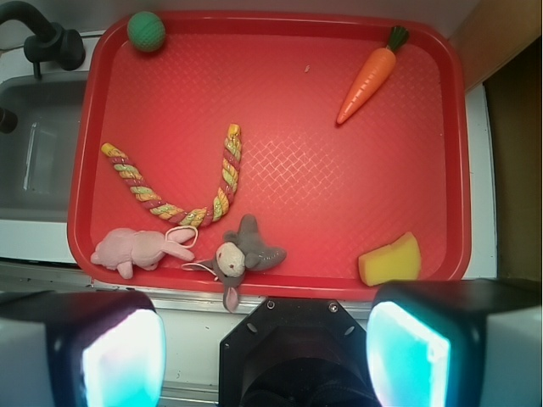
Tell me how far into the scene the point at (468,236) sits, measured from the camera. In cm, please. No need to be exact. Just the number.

27

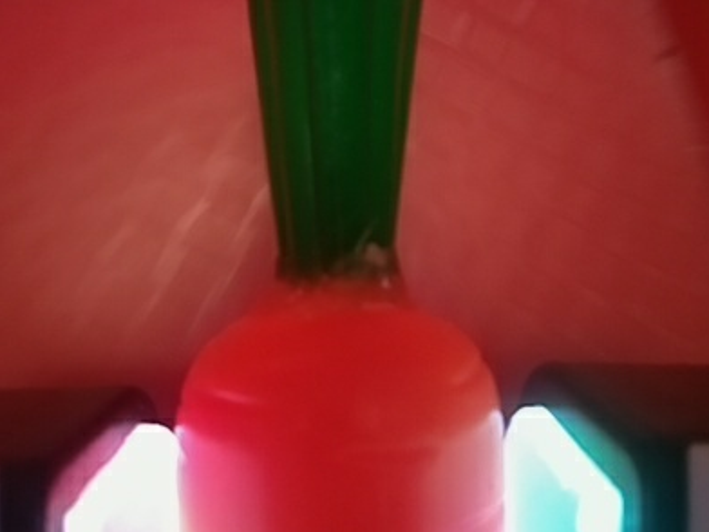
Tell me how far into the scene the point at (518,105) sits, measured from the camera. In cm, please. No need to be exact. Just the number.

11

